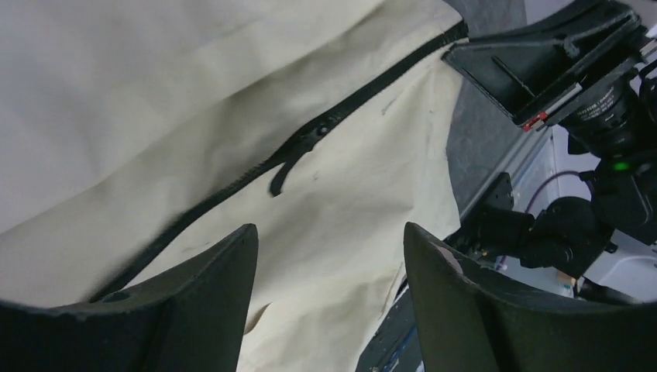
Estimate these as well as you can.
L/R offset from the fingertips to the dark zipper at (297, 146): Left: 2 cm
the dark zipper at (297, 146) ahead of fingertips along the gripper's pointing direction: 8 cm
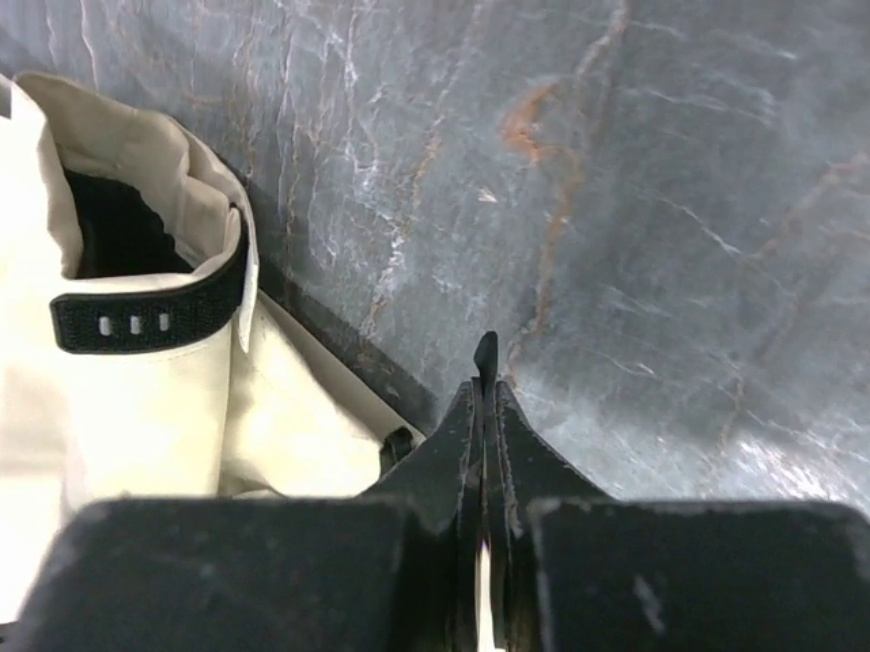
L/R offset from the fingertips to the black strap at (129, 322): Left: 9 cm
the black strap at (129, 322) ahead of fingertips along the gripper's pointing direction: 1 cm
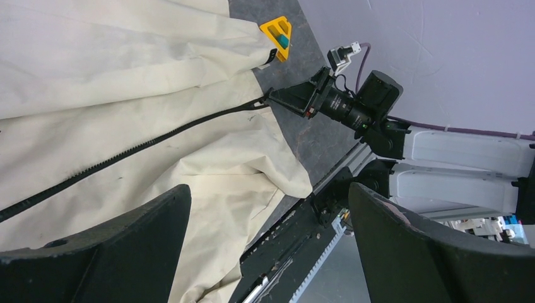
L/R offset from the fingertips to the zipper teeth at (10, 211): Left: 24 cm
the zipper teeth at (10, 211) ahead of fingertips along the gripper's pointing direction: 4 cm
